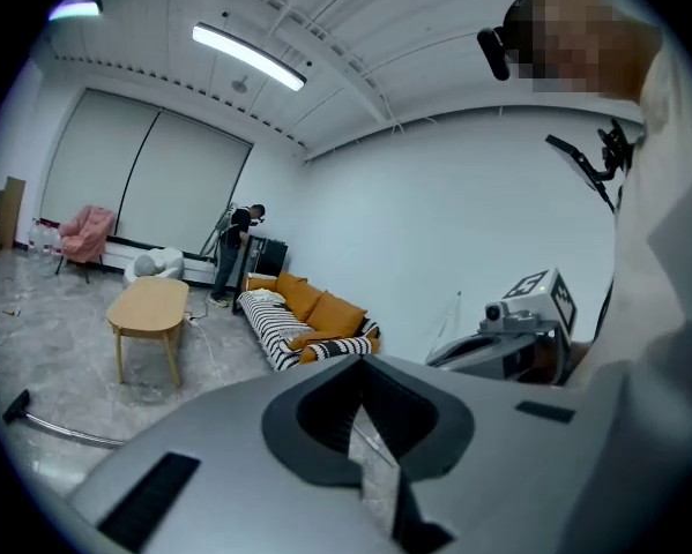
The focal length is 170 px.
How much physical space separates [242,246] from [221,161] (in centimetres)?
157.2

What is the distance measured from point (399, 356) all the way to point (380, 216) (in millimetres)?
1258

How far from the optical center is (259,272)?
7.915 ft

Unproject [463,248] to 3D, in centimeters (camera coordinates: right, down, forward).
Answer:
(81.0, -19.2, 104.8)

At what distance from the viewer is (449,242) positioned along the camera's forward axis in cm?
112.4

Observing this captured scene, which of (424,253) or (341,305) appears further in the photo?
(341,305)

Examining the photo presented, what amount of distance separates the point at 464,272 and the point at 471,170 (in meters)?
0.820

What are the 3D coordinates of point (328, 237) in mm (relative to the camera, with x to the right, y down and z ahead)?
(-217, -494, 2129)

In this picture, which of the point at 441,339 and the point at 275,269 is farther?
the point at 275,269

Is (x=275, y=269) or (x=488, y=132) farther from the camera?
(x=275, y=269)

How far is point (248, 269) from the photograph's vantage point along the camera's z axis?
219.6 centimetres

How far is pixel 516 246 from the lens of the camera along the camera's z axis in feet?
2.629

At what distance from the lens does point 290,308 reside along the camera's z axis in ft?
6.026

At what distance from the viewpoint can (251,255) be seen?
217.3cm

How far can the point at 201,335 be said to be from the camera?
1403 mm

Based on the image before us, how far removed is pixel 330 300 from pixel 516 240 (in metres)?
1.486

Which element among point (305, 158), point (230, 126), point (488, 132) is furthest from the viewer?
point (305, 158)

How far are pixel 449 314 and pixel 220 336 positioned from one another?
204.8cm

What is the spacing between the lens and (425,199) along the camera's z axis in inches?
50.83

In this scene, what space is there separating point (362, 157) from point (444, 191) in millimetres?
1257

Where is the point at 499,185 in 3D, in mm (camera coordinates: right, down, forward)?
(1073, -643, 880)

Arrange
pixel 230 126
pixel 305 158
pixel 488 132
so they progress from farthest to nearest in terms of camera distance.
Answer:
1. pixel 305 158
2. pixel 230 126
3. pixel 488 132

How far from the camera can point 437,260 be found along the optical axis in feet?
3.865
